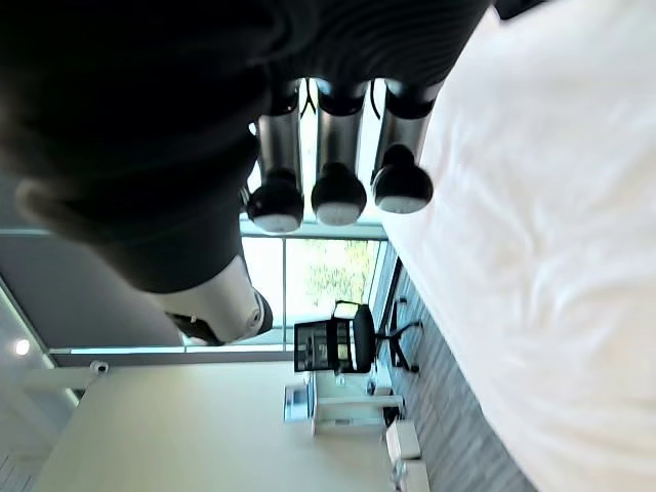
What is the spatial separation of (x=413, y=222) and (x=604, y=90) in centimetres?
44.7

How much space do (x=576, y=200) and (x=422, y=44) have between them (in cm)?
33.1

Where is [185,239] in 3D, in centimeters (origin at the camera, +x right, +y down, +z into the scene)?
(-4.2, -0.6, 9.6)

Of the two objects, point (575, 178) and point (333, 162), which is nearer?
point (333, 162)

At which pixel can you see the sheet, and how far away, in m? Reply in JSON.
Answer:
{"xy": [533, 257], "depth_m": 0.361}

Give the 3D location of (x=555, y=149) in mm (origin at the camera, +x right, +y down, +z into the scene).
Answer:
(248, -115, 325)

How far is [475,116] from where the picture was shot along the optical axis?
1.520ft

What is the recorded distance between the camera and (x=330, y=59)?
6.7cm

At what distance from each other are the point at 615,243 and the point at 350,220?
278 millimetres

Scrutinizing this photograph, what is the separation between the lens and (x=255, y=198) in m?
0.126

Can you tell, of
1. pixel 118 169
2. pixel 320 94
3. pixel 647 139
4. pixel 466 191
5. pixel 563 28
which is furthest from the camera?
pixel 466 191

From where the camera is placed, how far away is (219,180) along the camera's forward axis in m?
0.070

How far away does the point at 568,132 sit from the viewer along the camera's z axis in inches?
12.08

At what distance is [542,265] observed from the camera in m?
0.347

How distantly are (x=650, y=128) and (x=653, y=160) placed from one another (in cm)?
2.5

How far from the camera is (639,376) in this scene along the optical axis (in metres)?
0.248

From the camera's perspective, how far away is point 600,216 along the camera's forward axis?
0.279 meters
